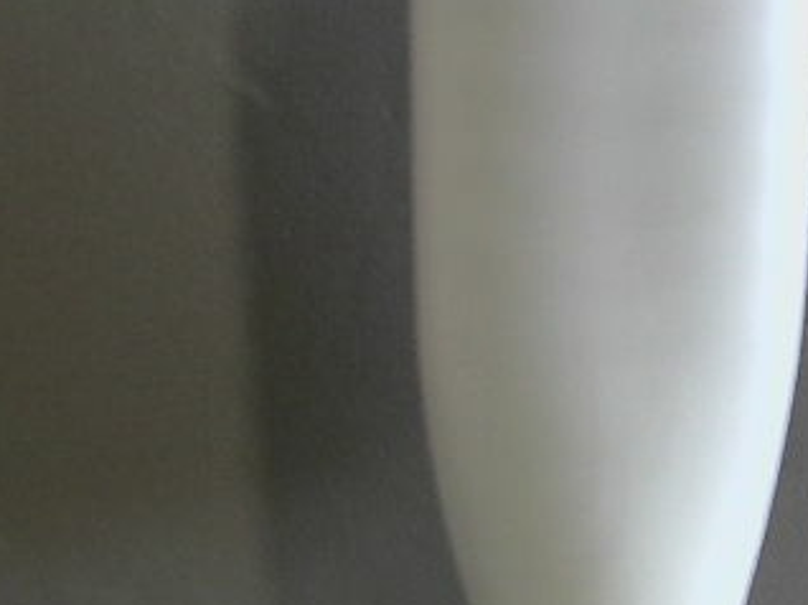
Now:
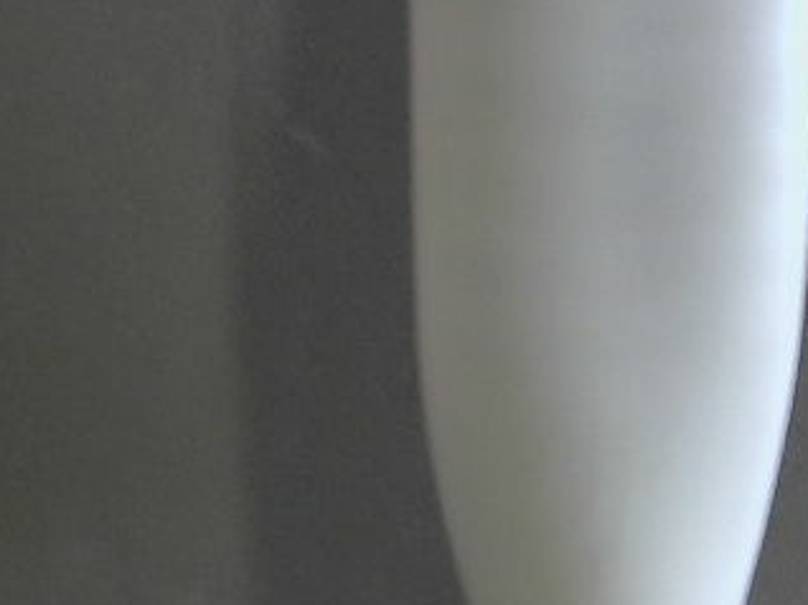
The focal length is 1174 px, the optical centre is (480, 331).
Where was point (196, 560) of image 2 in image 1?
[120, 554]
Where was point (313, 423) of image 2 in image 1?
[252, 405]
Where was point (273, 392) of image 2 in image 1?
[207, 370]
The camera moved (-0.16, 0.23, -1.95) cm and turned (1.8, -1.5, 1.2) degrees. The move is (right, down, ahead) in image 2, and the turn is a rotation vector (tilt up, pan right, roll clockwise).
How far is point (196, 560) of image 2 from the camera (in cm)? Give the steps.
Match in image 1: (120, 554)
Lens distortion: small
Without the rotation = (120, 554) rotated by (-1.8, 1.5, -1.2) degrees = (156, 598)
Shift in x = 156 - 196 = -40 px
Pixels from centre = 156 - 480 = -324 px
Depth = (focal length × move right - pixels from centre × move ahead) / shift = (1174 × (-0.16) - (-324) × (-1.95)) / (-40) = (-187.84 - 631.8) / (-40) = -819.64 / (-40) = 20.5 cm
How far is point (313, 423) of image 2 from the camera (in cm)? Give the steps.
Match in image 1: (252, 405)
Lens distortion: small
Without the rotation = (252, 405) rotated by (-1.8, 1.5, -1.2) degrees = (285, 446)
Shift in x = 285 - 313 = -28 px
Pixels from centre = 285 - 480 = -195 px
Depth = (focal length × move right - pixels from centre × move ahead) / shift = (1174 × (-0.16) - (-195) × (-1.95)) / (-28) = (-187.84 - 380.25) / (-28) = -568.09 / (-28) = 20.3 cm
